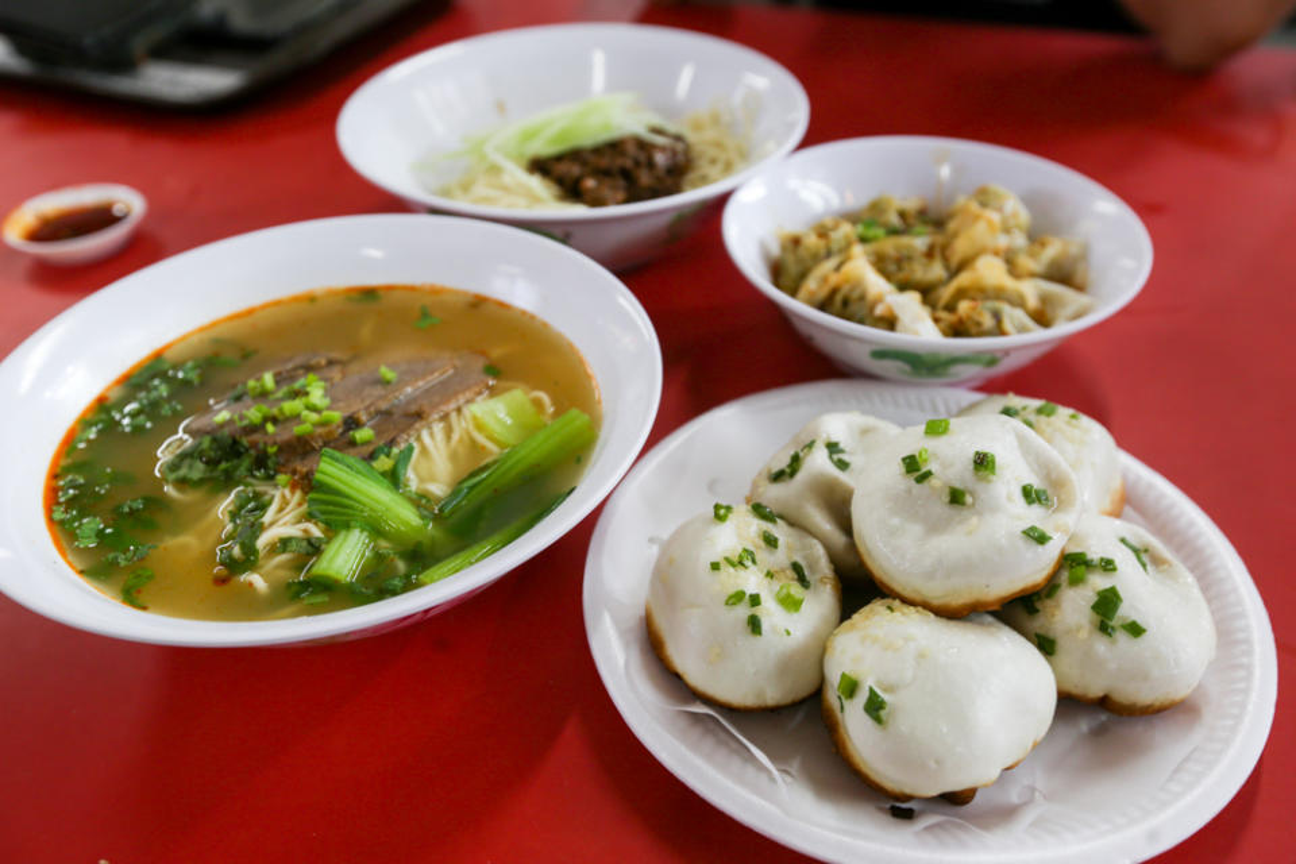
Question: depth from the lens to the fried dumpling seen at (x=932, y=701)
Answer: Roughly 0.245m.

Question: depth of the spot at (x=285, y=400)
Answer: Roughly 0.338m.

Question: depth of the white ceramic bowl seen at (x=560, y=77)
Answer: Roughly 0.522m.

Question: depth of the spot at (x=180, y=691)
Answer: Roughly 0.295m.

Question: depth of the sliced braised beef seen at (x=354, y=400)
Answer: Roughly 0.339m.

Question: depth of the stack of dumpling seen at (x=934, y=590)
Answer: Roughly 0.260m.

